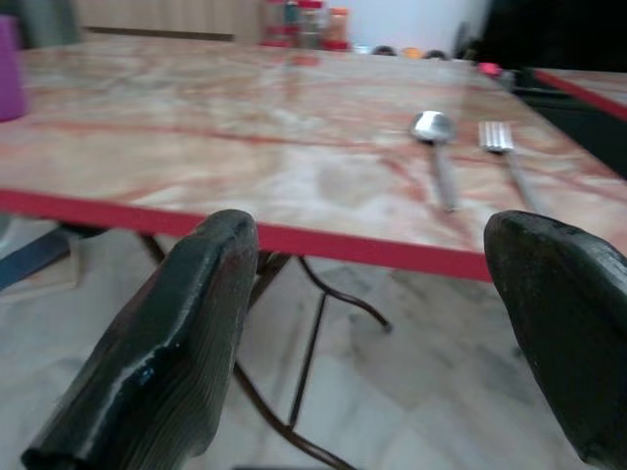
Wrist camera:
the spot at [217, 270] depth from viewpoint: 2.7 inches.
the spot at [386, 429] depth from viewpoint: 35.4 inches.
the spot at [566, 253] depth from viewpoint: 2.7 inches.
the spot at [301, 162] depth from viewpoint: 12.4 inches.
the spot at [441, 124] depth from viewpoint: 14.8 inches.
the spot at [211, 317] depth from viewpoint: 2.6 inches.
